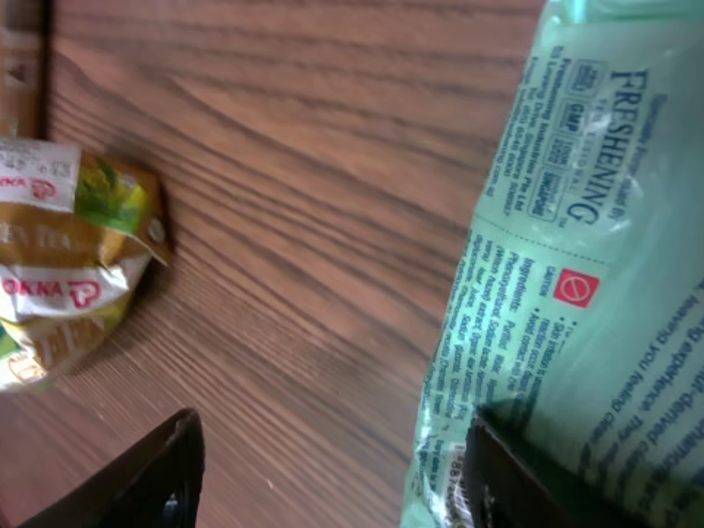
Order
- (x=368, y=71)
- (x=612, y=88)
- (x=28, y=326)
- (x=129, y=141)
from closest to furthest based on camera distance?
1. (x=612, y=88)
2. (x=368, y=71)
3. (x=28, y=326)
4. (x=129, y=141)

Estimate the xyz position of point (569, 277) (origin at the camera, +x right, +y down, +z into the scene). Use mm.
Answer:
(36, 2, 81)

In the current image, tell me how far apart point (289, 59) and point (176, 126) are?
51 millimetres

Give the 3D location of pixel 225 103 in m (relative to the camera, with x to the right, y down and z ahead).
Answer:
(-0.037, -0.047, 0.137)

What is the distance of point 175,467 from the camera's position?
0.08 meters

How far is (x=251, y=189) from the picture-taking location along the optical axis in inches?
5.41

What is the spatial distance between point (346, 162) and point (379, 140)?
11 mm

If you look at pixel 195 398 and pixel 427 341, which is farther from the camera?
pixel 195 398

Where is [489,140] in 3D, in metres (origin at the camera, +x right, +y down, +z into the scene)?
(0.028, -0.025, 0.097)

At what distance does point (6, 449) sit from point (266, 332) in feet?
0.95

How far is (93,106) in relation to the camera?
0.17m

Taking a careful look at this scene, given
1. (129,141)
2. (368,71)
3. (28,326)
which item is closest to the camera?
(368,71)

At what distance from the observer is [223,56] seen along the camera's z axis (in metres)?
0.13

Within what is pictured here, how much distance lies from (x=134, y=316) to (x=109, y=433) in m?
0.07

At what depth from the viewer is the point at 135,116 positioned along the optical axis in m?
0.16

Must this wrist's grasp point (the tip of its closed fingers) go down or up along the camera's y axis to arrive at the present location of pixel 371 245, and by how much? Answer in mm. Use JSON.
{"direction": "up", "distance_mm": 39}

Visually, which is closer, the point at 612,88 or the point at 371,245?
the point at 612,88

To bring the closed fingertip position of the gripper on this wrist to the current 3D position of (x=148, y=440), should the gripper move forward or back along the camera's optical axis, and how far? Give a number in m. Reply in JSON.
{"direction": "back", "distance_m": 0.018}

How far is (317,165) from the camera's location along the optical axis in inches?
4.83

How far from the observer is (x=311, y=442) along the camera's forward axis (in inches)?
5.63

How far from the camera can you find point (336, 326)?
0.13 metres

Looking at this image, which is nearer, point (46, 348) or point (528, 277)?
point (528, 277)

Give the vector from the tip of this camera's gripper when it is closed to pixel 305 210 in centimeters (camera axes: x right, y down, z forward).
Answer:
(-0.9, -4.9, 3.3)

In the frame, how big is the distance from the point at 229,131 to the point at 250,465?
11.1 cm

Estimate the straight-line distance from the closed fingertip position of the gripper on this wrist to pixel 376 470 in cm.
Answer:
4.3

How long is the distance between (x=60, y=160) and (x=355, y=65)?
0.303 feet

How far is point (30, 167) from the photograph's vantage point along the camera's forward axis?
13.1 cm
